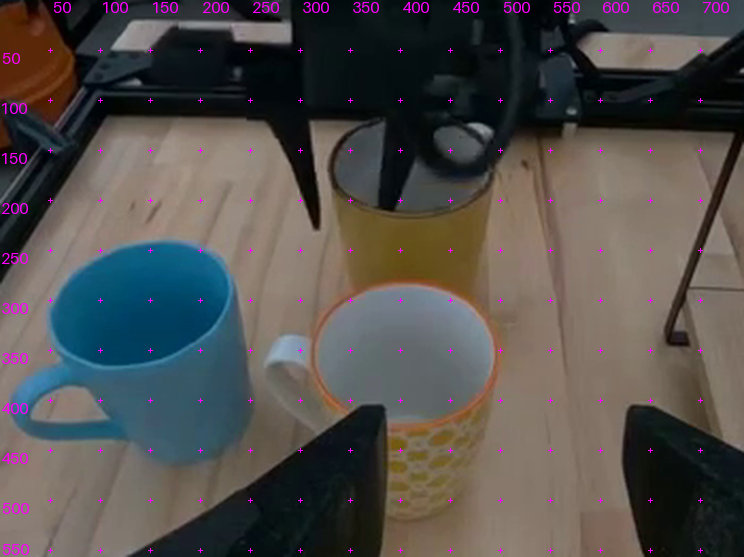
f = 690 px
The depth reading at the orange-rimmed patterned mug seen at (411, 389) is 13.5 inches.
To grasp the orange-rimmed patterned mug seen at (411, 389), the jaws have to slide left.
